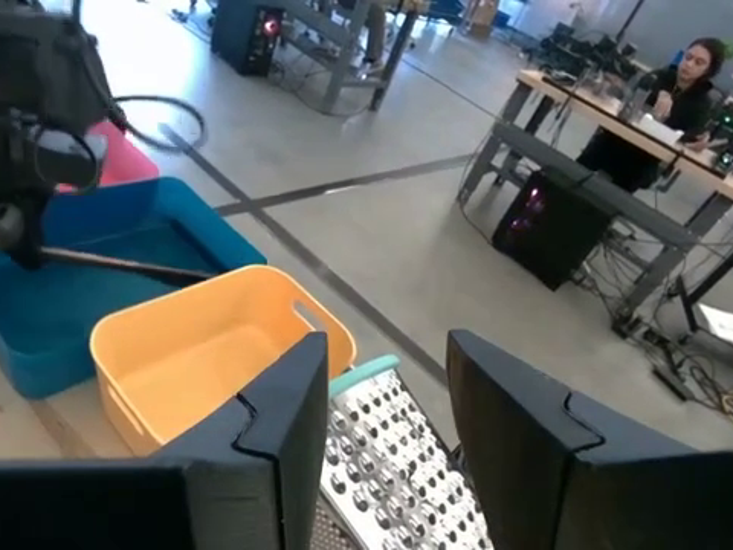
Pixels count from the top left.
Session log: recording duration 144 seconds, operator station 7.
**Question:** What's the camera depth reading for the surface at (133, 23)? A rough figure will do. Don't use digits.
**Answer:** Three hundred forty-three centimetres

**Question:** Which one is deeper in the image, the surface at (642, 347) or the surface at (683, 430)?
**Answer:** The surface at (642, 347)

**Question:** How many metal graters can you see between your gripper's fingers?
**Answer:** There is one metal grater between the fingers.

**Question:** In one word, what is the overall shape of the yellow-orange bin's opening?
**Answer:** Rectangular

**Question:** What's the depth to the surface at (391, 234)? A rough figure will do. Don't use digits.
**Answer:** Two hundred fifty-one centimetres

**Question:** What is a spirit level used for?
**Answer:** A spirit level is used to check whether a surface is perfectly horizontal or vertical.

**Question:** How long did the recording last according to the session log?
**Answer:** 144 seconds

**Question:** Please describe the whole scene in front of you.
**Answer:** My two dark gripper fingers point toward a metal grater with a teal edge, beside yellow-orange, blue and pink bins. Beyond them is a pale floor with dark lines crossing it. In the background, a person sits at a desk with a computer tower and loose cables beneath it.

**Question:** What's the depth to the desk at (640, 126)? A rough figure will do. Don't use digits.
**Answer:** Two hundred forty-six centimetres

